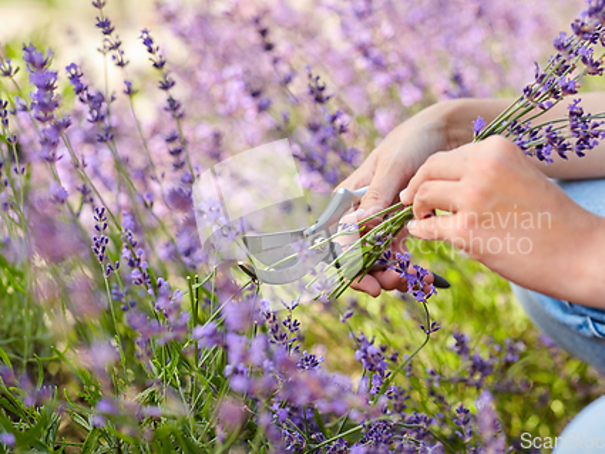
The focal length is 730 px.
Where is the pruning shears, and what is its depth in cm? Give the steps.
Location: (302, 239)
Edge pixels: (239, 264), (443, 278)
Apparent size = √((443 - 239)² + (278 - 264)²) = 204 px
Real size ≈ 17.5 cm
Distance = focal length · real size / apparent size = 730 · 17.5 / 204 = 62.6 cm
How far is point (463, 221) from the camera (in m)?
0.517
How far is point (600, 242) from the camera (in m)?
0.530
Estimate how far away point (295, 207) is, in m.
0.678
